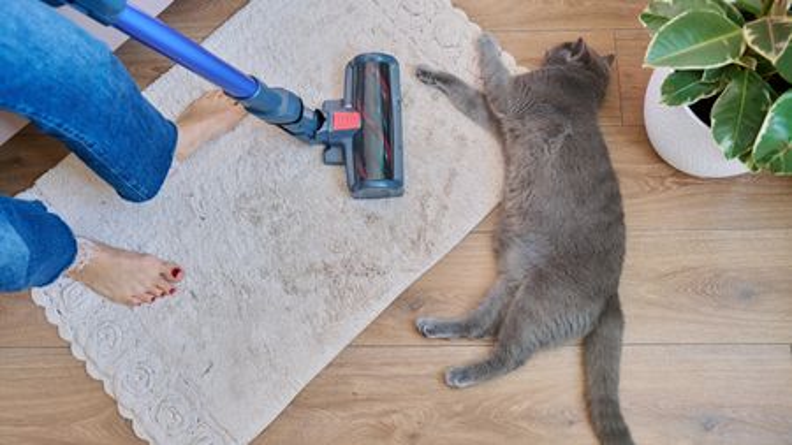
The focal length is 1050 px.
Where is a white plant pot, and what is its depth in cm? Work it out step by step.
Pixel: (683, 136)
Endpoints: (646, 88), (722, 176)
Size in pixels = √((722 - 646)² + (176 - 88)²) = 116 px
Physical size ≈ 19.0 cm
Distance from the camera = focal length · physical size / size in pixels = 1050 · 19.0 / 116 = 172.0 cm
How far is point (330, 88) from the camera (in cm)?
185.8
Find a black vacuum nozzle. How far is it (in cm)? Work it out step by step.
Pixel: (368, 127)
Endpoints: (366, 53), (368, 197)
Size in pixels = √((368 - 366)² + (197 - 53)²) = 144 px
Physical size ≈ 24.0 cm
Distance from the camera = focal length · physical size / size in pixels = 1050 · 24.0 / 144 = 175.0 cm
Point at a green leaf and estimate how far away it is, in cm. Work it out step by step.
Pixel: (696, 43)
Endpoints: (646, 51), (741, 36)
Size in pixels = √((741 - 646)² + (51 - 36)²) = 96 px
Physical size ≈ 13.3 cm
Distance from the camera = focal length · physical size / size in pixels = 1050 · 13.3 / 96 = 145.5 cm
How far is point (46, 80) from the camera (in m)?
1.44
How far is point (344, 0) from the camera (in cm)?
188.8
